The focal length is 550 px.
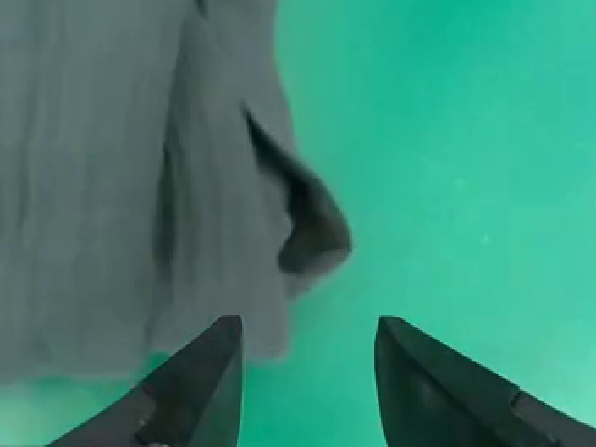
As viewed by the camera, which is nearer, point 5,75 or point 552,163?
point 5,75

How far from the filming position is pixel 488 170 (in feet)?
0.73

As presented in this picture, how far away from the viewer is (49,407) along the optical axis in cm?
16.1

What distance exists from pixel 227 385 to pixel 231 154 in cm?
10.8

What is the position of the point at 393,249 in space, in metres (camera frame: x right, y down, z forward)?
(0.034, 0.010, 0.203)

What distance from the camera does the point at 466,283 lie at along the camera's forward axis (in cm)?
20.7

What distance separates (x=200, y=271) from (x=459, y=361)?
10.2cm

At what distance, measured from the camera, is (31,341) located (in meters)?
0.15

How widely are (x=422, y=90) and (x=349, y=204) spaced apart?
6.0cm

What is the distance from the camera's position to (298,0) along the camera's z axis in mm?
226

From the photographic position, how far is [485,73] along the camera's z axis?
0.24 m

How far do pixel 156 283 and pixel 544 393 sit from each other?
142mm

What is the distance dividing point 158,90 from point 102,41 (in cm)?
2.3

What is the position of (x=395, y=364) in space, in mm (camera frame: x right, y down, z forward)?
(16, 23, 90)

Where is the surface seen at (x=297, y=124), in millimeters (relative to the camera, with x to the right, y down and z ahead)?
(-1, -37, 208)

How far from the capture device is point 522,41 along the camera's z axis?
248 millimetres

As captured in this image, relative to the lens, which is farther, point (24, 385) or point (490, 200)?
point (490, 200)

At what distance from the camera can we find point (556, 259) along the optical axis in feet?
0.72

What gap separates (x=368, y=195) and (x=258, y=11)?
0.257 feet

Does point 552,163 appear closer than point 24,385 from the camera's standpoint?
No

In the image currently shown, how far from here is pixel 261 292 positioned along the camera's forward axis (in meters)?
0.17
